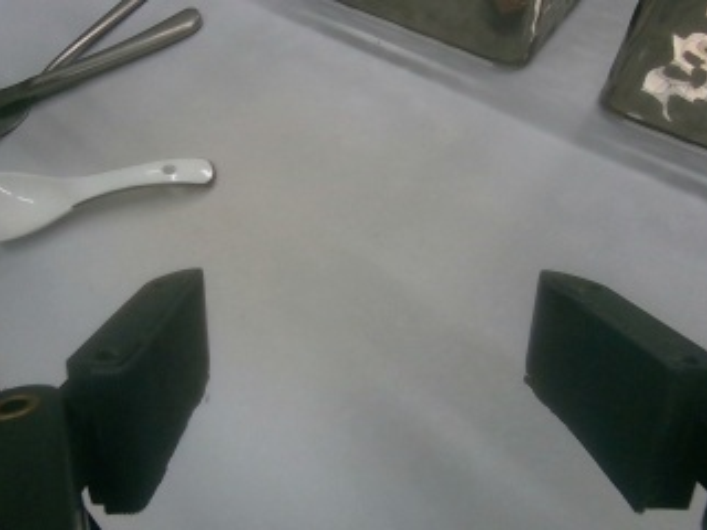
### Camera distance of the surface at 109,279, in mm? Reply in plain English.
It's 215 millimetres away.

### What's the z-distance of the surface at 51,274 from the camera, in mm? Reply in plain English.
Maybe 220 millimetres.

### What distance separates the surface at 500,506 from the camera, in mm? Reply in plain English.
Roughly 159 millimetres from the viewpoint.

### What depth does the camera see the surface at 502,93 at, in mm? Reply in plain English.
Approximately 235 millimetres.

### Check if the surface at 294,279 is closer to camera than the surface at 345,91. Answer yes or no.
Yes.

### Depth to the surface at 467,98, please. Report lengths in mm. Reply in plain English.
Approximately 236 millimetres.

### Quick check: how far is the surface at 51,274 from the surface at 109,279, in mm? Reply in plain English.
About 32 millimetres.

